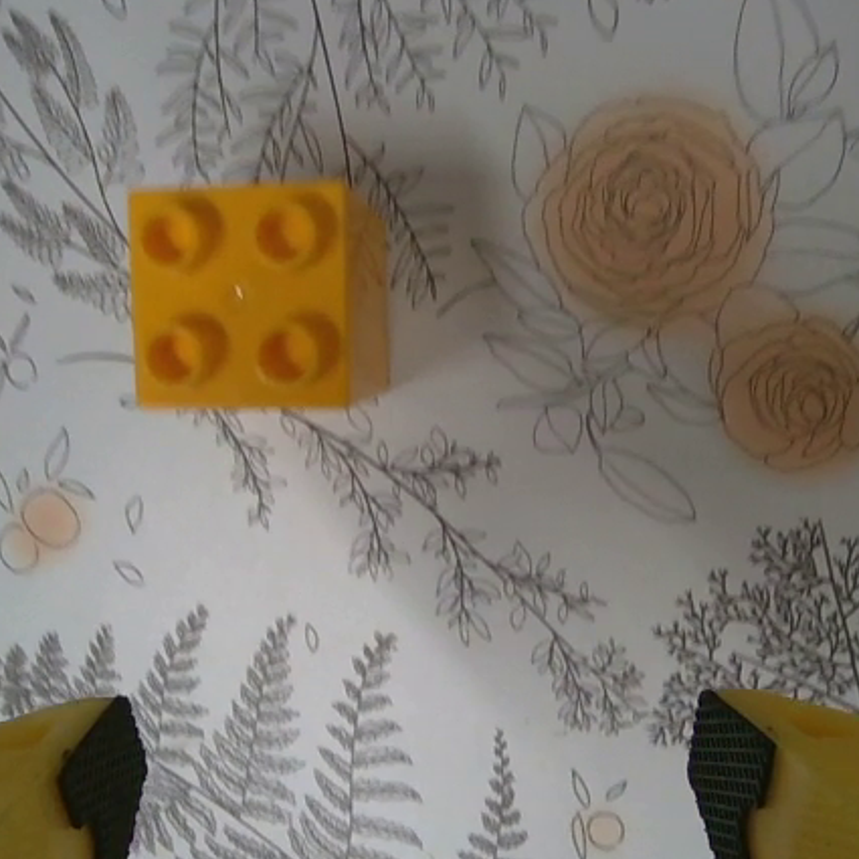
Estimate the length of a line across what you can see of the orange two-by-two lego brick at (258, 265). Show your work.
Real span ≈ 3.1 cm
Endpoints: (255, 185), (264, 409)
Span in pixels = √((264 - 255)² + (409 - 185)²) = 224 px
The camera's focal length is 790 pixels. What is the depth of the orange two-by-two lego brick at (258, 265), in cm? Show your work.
Depth = focal length · real span / span in pixels = 790 · 3.1 / 224 = 10.9 cm
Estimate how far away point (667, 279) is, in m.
0.140
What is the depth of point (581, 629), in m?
0.149
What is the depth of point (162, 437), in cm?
15.4
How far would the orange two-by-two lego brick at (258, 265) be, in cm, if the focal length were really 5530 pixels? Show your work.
Depth = focal length · real span / span in pixels = 5530 · 3.1 / 224 = 76.5 cm
